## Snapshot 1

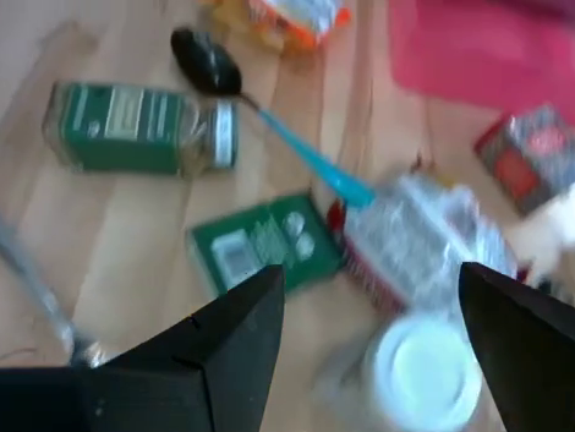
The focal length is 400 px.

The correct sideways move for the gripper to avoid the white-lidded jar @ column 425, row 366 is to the left.
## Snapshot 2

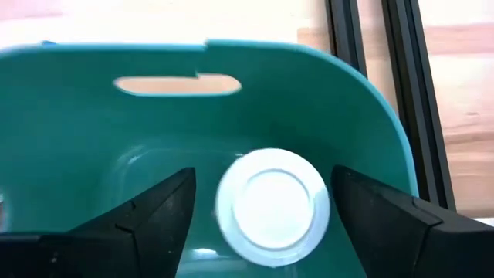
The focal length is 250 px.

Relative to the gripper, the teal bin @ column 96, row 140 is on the left.
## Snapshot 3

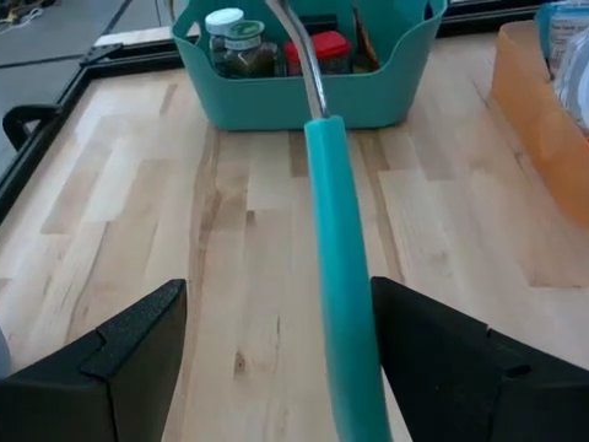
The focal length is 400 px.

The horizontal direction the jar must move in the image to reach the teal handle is right.
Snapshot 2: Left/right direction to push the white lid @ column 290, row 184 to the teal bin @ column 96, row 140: left.
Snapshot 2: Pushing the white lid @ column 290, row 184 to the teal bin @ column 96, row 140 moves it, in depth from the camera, farther
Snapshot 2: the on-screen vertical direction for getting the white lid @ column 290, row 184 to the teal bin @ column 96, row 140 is up
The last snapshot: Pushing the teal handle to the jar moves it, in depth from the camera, farther
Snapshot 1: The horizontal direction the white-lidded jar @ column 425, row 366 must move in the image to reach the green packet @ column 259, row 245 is left.
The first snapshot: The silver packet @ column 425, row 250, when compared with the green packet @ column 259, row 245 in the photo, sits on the right.
